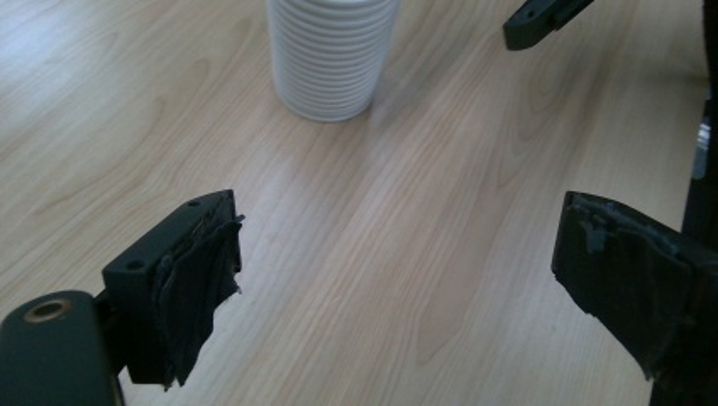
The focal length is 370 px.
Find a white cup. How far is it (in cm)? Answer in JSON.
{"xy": [331, 34], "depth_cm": 18.5}
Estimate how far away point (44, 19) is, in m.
0.25
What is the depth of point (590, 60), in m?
0.31
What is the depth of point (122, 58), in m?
0.25
